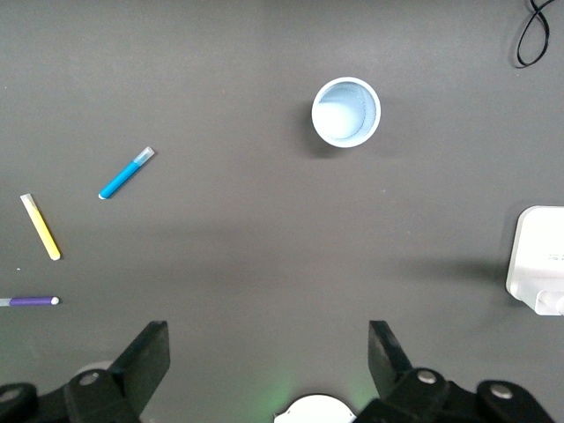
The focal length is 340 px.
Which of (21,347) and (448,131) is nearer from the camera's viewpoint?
(448,131)

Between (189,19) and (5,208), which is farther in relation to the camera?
(5,208)

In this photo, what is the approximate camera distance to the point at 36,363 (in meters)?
0.737

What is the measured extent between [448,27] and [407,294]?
1.456ft

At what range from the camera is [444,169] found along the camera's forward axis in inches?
22.00

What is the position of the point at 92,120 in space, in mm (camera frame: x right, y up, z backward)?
(-330, 160, -583)

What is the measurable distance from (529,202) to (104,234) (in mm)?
754

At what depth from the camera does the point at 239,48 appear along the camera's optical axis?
0.533 metres

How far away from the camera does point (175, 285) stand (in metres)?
0.658

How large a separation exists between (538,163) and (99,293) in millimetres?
828

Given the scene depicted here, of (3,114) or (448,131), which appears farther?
(3,114)

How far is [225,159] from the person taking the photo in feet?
1.915

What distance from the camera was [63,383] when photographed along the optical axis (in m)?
0.747

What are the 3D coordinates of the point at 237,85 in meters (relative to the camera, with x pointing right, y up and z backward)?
(-0.076, 0.206, -0.549)

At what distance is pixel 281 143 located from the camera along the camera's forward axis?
0.569m

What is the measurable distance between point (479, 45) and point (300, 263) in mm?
448

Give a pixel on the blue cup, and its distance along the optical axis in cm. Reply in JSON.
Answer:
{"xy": [345, 112], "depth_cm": 53.7}

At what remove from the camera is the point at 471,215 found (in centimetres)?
57.6
